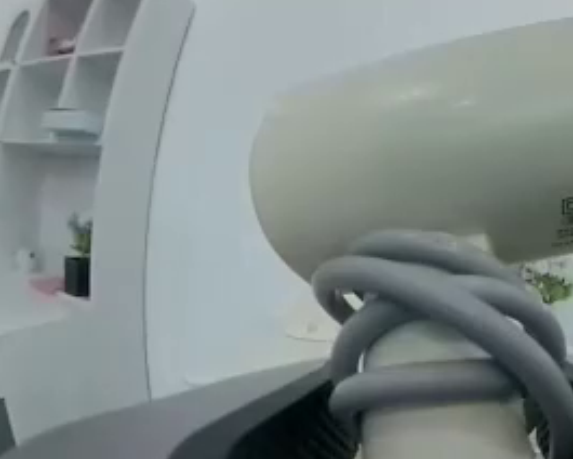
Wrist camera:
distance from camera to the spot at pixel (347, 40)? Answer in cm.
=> 105 cm
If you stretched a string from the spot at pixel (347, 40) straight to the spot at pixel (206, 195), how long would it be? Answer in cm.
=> 72 cm
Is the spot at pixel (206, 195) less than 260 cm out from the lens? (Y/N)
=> Y
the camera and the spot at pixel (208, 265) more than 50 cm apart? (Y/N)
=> Y
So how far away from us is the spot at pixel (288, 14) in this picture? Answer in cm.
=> 113 cm
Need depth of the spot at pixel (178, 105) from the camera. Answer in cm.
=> 126 cm
